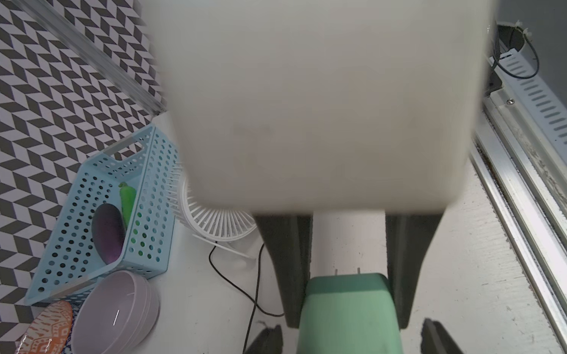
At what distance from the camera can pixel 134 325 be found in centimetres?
39.7

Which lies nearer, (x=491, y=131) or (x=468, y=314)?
(x=468, y=314)

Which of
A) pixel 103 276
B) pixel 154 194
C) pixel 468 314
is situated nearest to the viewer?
pixel 468 314

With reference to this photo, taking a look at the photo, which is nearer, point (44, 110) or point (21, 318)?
point (21, 318)

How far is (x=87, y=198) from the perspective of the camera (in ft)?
1.949

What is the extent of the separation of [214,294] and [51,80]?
570 millimetres

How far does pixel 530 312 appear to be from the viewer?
20.8cm

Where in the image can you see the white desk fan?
(218, 218)

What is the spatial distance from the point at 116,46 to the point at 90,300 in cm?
58.7

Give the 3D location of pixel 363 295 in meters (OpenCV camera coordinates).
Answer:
(0.032, 0.044, 0.096)

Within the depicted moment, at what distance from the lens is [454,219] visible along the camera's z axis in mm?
278

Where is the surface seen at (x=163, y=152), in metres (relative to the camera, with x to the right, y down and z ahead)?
(-0.237, -0.044, 0.563)

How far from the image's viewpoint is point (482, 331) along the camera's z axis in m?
0.221

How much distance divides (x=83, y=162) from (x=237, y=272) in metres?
0.461

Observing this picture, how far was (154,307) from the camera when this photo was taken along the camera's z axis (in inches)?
16.66

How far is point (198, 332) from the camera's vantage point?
15.06 inches

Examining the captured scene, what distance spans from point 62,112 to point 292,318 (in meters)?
0.730

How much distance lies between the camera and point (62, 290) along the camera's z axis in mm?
459
